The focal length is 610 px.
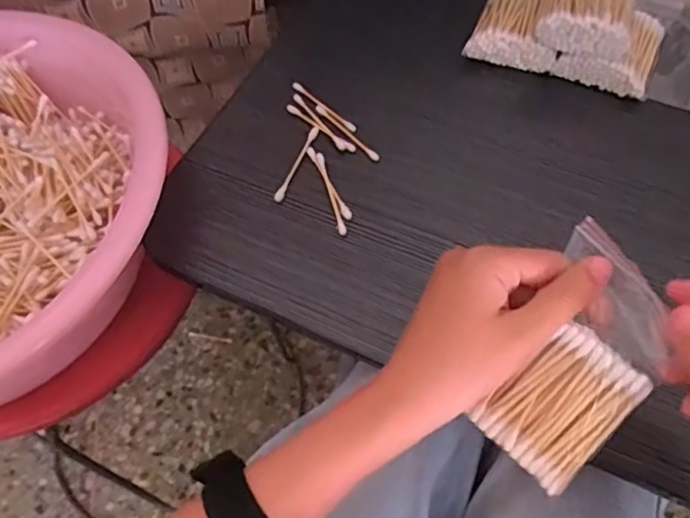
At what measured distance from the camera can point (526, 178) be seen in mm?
424

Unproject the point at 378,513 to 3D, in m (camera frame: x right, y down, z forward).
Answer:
(0.020, 0.149, 0.355)

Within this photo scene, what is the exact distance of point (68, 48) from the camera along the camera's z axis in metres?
0.461

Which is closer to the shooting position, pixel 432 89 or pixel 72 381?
pixel 72 381

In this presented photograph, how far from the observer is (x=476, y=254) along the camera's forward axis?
0.937 ft

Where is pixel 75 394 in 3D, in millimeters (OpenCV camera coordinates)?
(-194, 98, 436)

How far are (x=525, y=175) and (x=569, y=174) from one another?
1.23 inches

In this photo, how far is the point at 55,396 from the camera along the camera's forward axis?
431mm

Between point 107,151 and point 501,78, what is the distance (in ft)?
1.022

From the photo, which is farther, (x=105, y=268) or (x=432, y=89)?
(x=432, y=89)

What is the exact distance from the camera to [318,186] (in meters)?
0.430

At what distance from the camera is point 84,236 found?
412mm

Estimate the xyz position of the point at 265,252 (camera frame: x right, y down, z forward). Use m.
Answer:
(-0.054, -0.004, 0.411)

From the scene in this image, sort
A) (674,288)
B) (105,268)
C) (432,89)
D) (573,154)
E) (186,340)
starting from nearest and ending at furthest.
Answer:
(674,288) < (105,268) < (573,154) < (432,89) < (186,340)

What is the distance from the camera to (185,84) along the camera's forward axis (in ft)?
2.548

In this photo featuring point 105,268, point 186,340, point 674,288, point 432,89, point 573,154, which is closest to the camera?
point 674,288

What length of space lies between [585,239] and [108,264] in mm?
262

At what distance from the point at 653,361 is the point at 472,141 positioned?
0.216 m

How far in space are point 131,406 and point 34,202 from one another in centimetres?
54.0

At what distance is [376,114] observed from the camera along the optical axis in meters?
0.468

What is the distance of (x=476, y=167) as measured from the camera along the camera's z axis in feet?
1.421

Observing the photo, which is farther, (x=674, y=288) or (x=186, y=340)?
(x=186, y=340)

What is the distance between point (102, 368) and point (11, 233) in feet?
0.384
